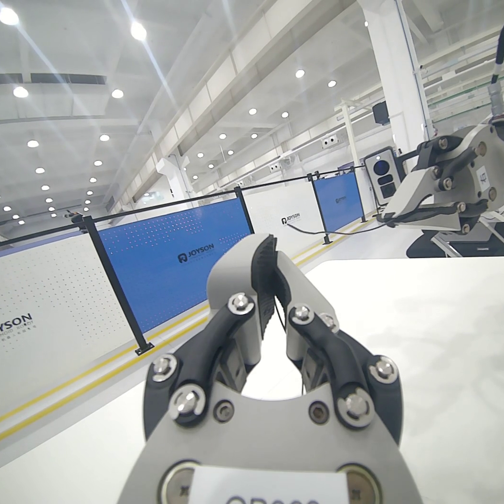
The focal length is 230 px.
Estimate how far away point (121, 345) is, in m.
1.858
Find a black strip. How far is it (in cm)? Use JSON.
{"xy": [89, 221], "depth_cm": 161.6}
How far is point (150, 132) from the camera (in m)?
5.308
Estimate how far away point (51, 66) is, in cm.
335.5
